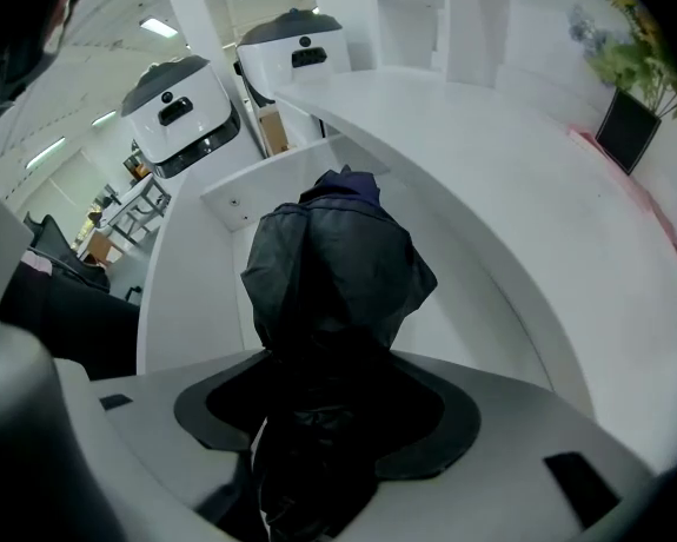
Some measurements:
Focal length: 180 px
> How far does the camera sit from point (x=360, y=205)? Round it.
Roughly 0.09 m.
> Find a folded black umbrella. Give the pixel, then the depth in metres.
(x=333, y=276), 0.08 m
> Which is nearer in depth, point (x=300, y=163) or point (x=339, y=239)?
The closer one is point (x=339, y=239).
